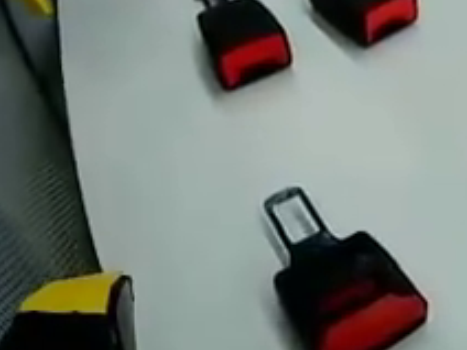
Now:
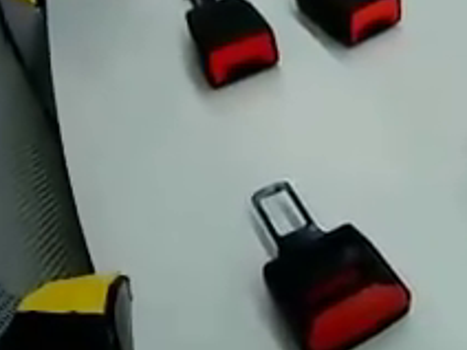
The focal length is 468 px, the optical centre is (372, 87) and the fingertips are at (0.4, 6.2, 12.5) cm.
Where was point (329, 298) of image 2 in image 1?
[343, 309]
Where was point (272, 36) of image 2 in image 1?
[285, 37]
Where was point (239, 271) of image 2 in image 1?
[249, 279]
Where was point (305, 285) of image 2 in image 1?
[317, 295]
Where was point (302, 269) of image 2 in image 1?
[315, 278]
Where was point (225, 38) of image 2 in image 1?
[238, 40]
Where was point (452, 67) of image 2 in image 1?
out of view
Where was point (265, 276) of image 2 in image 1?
[276, 285]
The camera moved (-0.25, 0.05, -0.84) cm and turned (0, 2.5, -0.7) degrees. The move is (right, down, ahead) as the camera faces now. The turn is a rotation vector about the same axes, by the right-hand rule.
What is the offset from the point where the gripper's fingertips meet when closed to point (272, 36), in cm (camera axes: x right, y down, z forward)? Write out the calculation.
In image 1: (285, 37)
Lens distortion: small
With the camera's turn undone = (285, 37) rotated by (0, -2.5, 0.7) degrees = (264, 35)
Parallax in x = 264 - 272 = -8 px, too small to triangulate
Depth ≈ 30.7 cm
Right of the camera ≈ -6.7 cm
Down from the camera ≈ -3.4 cm
From the fingertips = (right, down, depth) - fingertips = (-6.7, -3.4, 30.7) - (0.4, 6.2, 12.5) = (-7.1, -9.6, 18.2) cm
Is that point where the fingertips would close? no
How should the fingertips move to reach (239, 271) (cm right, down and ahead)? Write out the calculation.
In image 1: (249, 279)
Lens distortion: too large to triangulate
Depth ≈ 20.4 cm
Right of the camera ≈ -6.4 cm
Down from the camera ≈ 8.8 cm
From the fingertips = (right, down, depth) - fingertips = (-6.4, 8.8, 20.4) - (0.4, 6.2, 12.5) = (-6.8, 2.6, 7.9) cm
Is that point where the fingertips would close? no
